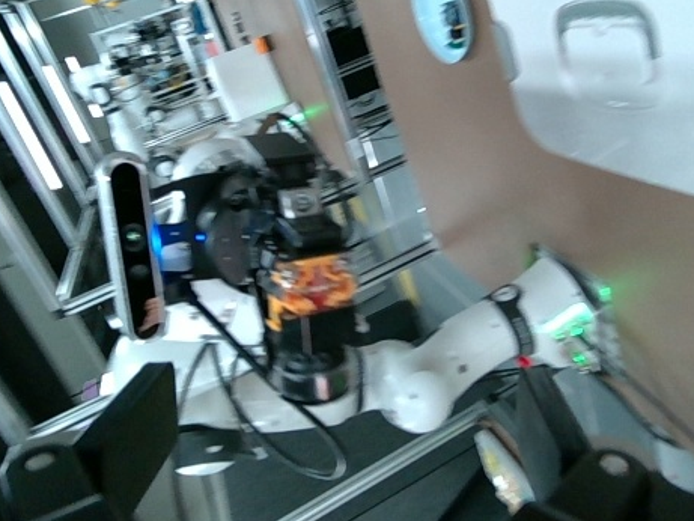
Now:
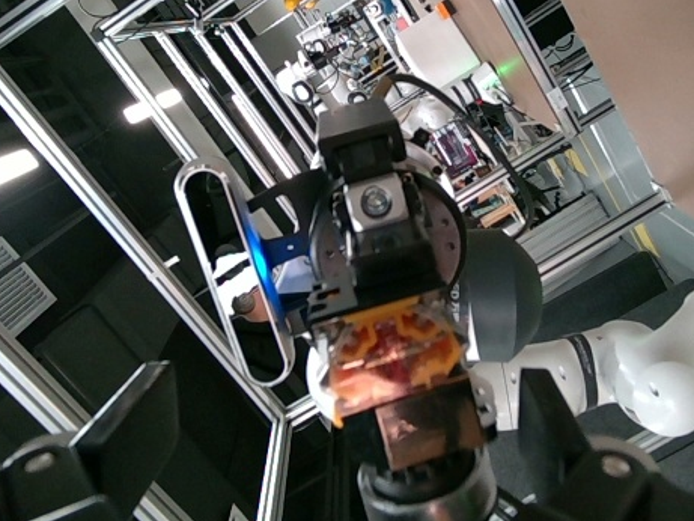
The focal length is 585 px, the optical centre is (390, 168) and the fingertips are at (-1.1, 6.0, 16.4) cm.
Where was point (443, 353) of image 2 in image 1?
[345, 289]
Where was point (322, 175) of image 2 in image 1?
[218, 181]
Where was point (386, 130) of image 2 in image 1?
[306, 158]
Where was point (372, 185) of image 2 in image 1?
[299, 191]
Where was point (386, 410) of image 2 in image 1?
[308, 319]
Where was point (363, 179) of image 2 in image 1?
[290, 187]
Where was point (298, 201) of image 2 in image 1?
[193, 198]
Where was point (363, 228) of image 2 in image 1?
[295, 216]
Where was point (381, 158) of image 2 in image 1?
[301, 176]
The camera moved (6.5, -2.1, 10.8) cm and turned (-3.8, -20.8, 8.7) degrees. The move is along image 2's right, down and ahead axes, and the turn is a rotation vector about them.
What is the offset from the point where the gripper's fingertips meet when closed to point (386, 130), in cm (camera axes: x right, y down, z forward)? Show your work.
Match in image 1: (306, 158)
Lens distortion: small
Without the rotation = (306, 158) rotated by (3.8, 20.8, -8.7) degrees = (517, 115)
Disparity in x = 517 - 386 = 131 px
Pixels from centre = 517 - 390 = 127 px
Depth = (focal length * move right - pixels from centre * move ahead) / disparity = (585 * 6.5 - 127 * 10.8) / 131 = (3802.5 - 1371.6) / 131 = 2430.9 / 131 = 18.6 cm
Right of the camera = (x - centre x) * depth / focal length = (386 - 390) * 18.6 / 585 = -0.1 cm
Down from the camera = (y - centre y) * depth / focal length = (130 - 168) * 18.6 / 585 = -1.2 cm
From the fingertips = (right, down, depth) - fingertips = (-0.1, -1.2, 18.6) - (-1.1, 6.0, 16.4) = (1.0, -7.2, 2.2) cm
Between the fingers? no
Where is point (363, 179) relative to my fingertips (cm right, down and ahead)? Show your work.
Match in image 1: (290, 187)
Lens distortion: small
Without the rotation = (290, 187) rotated by (3.8, 20.8, -8.7) degrees = (505, 147)
Disparity in x = 505 - 363 = 142 px
Pixels from centre = 505 - 390 = 115 px
Depth = (focal length * move right - pixels from centre * move ahead) / disparity = (585 * 6.5 - 115 * 10.8) / 142 = (3802.5 - 1242) / 142 = 2560.5 / 142 = 18.0 cm
Right of the camera = (x - centre x) * depth / focal length = (363 - 390) * 18.0 / 585 = -0.8 cm
Down from the camera = (y - centre y) * depth / focal length = (179 - 168) * 18.0 / 585 = 0.3 cm
From the fingertips = (right, down, depth) - fingertips = (-0.8, 0.3, 18.0) - (-1.1, 6.0, 16.4) = (0.3, -5.7, 1.6) cm
Between the fingers? no
